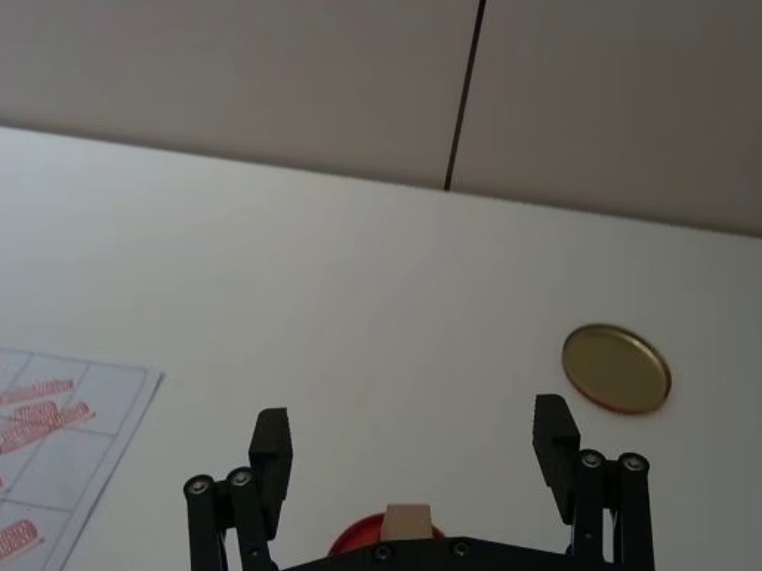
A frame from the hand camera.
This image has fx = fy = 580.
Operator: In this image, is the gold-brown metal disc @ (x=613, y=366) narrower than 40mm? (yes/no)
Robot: No.
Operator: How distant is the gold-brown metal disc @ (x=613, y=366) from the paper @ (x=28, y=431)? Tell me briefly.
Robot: About 310mm, straight-line.
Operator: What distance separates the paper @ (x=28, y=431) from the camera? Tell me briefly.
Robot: 283mm.
